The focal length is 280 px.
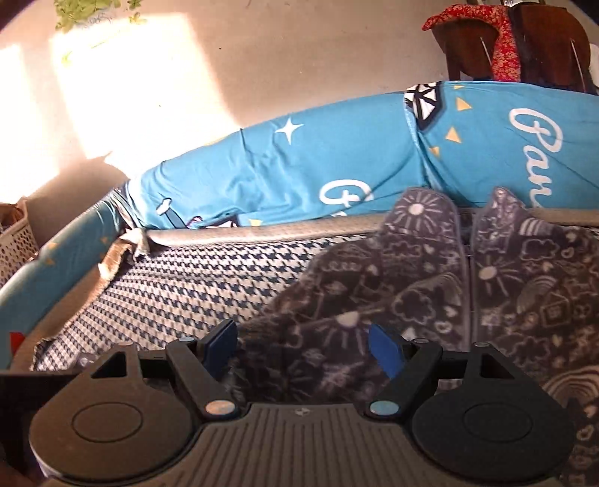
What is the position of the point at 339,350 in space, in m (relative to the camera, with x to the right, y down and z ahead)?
(0.027, 0.068, 0.198)

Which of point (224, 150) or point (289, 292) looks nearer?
point (289, 292)

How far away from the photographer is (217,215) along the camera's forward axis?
0.491m

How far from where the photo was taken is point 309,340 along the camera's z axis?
20.4 centimetres

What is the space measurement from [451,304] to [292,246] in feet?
0.756

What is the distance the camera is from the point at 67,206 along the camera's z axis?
2.130ft

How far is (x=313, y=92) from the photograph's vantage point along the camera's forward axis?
909mm

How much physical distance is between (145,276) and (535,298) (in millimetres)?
571

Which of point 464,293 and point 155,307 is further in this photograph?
point 155,307

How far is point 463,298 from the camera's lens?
21.0cm

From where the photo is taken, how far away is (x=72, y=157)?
609mm

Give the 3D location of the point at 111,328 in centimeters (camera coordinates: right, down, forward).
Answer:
(-31.8, 11.7, 37.3)

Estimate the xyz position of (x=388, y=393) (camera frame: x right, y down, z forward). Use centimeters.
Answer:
(2.2, 3.4, 6.2)

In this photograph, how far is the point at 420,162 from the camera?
1.051 ft

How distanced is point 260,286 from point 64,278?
0.486 meters

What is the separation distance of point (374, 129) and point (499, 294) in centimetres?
25.6

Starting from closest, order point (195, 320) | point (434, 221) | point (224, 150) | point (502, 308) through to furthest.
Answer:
point (502, 308), point (434, 221), point (195, 320), point (224, 150)

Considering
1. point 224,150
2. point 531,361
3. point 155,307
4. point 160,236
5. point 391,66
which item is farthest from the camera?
point 391,66

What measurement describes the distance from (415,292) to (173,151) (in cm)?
84.5

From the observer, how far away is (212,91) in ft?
2.491

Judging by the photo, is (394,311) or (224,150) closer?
(394,311)

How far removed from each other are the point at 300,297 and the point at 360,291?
0.171ft

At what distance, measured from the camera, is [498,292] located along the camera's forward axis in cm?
19.8
